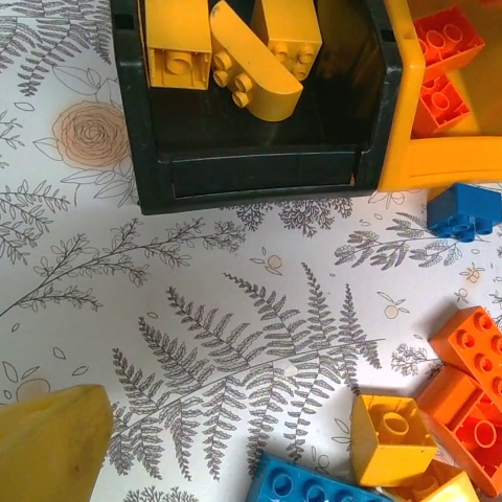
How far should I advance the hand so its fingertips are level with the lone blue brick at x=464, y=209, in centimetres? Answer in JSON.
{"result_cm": 15}

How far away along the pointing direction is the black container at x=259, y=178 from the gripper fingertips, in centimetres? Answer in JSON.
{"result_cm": 12}

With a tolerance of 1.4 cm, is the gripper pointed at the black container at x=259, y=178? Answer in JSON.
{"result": false}

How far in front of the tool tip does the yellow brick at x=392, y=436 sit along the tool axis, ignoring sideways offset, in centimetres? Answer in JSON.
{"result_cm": 6}

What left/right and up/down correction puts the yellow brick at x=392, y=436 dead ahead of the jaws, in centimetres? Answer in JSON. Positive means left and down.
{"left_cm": -4, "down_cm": 9}

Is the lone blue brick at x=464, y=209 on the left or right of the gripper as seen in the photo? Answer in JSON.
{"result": "right"}

